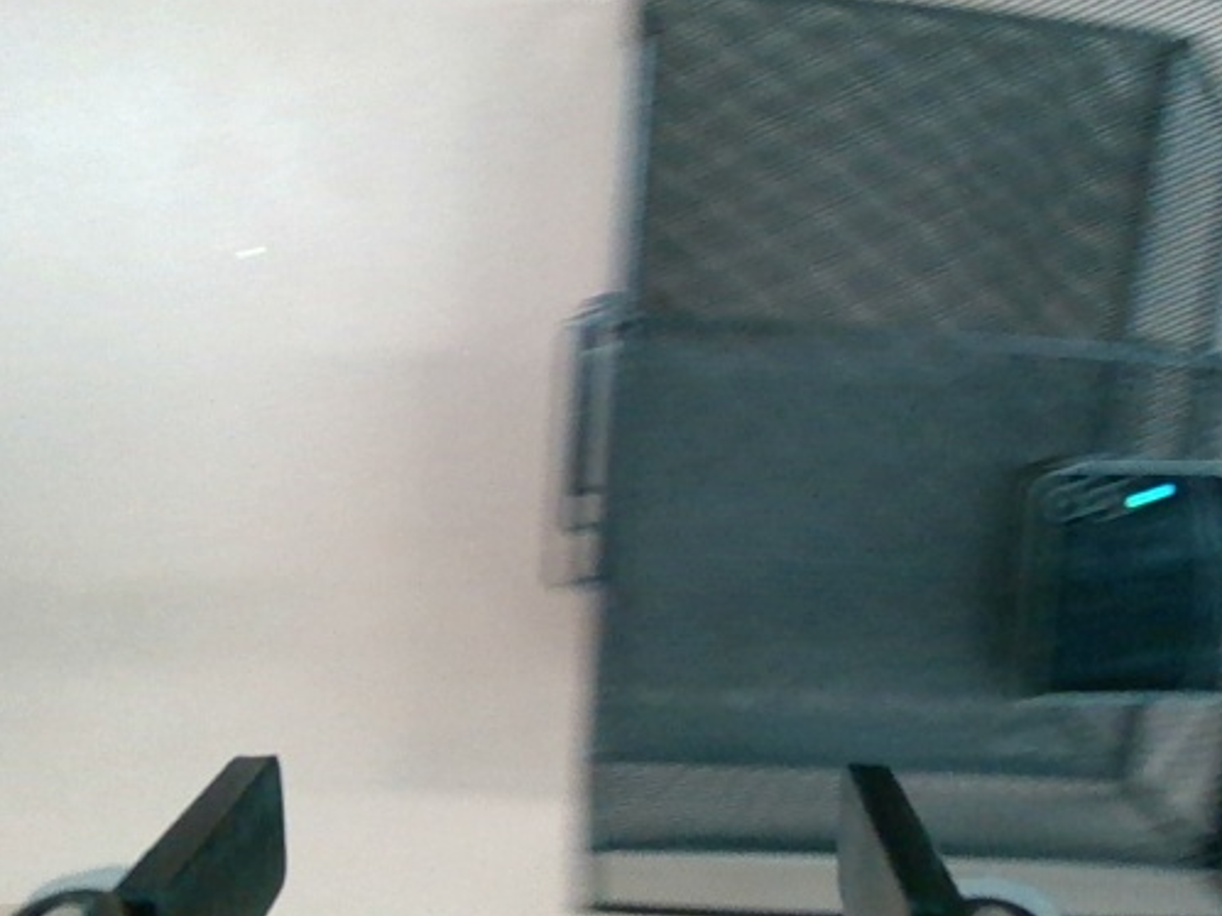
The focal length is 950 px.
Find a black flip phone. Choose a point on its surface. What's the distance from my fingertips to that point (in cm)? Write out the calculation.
Where the fingertips would meet: pixel (570, 787), depth: about 16.4 cm
Black flip phone: pixel (1130, 576), depth: about 31.2 cm
Ahead = object depth - fingertip depth = 31.2 - 16.4 = 14.8 cm
Right of the fingertips: about 17.5 cm
Down from the fingertips: about -1.5 cm
Total distance = sqrt(ahead^2 + right^2 + down^2) = sqrt(14.8^2 + 17.5^2 + (-1.5)^2) = 23.0 cm
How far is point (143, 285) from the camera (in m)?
0.419
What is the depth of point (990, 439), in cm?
31.9
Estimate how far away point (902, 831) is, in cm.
12.5
